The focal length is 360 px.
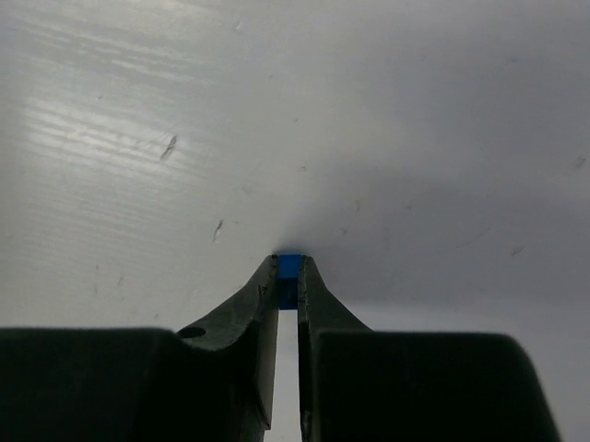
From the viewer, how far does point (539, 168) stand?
5.18 inches

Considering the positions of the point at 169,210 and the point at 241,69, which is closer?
the point at 241,69

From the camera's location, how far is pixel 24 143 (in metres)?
0.128

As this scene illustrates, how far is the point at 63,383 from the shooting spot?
1.24 inches

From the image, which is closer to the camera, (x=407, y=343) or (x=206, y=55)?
(x=407, y=343)

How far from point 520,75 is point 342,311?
0.097m

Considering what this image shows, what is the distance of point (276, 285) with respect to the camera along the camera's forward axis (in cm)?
11.6

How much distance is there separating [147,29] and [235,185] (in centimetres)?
5.7

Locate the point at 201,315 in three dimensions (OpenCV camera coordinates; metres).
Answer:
(-0.046, 0.044, 0.164)

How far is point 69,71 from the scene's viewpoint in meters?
0.117

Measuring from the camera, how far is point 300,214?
140mm

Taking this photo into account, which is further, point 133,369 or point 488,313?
point 488,313

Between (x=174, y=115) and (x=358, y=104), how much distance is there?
0.063 meters

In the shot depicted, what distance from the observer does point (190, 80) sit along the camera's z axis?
0.388 ft

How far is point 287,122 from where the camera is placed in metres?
0.124

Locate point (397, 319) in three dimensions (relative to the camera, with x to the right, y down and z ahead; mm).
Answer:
(43, 45, 164)

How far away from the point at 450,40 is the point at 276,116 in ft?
0.198

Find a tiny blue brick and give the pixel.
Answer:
(289, 267)
